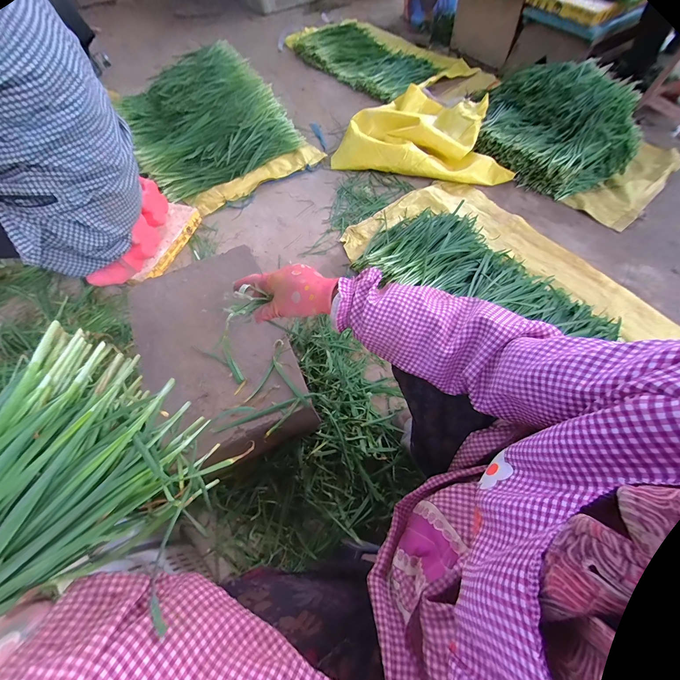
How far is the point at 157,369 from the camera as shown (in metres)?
0.580

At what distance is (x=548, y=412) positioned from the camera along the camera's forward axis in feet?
0.901

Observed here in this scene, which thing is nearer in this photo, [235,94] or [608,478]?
[608,478]

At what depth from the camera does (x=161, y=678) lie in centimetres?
20.7

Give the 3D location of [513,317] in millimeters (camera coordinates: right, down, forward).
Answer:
(209, -27, 359)

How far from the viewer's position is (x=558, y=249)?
983mm

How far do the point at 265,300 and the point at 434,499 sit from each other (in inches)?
12.88

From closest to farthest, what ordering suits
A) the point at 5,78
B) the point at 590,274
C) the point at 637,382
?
the point at 637,382
the point at 5,78
the point at 590,274

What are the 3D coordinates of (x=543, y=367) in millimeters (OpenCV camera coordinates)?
(184, 24, 269)

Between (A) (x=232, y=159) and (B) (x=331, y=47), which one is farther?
(B) (x=331, y=47)

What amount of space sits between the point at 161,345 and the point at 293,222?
63.5 centimetres

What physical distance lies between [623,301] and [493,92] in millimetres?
1009

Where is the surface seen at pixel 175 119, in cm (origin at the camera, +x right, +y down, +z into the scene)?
(-63.6, -85.0, 114.8)

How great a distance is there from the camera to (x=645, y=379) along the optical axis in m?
0.180

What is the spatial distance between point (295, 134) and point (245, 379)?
3.674ft

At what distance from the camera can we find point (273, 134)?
1174 millimetres

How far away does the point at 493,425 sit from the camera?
39.6 centimetres

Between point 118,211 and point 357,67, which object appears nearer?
point 118,211

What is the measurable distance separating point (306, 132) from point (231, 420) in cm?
129.4

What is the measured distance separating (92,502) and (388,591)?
32.1 centimetres

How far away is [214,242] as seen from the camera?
3.297 ft

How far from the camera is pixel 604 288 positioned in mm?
893

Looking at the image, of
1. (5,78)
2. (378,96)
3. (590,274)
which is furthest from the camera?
(378,96)
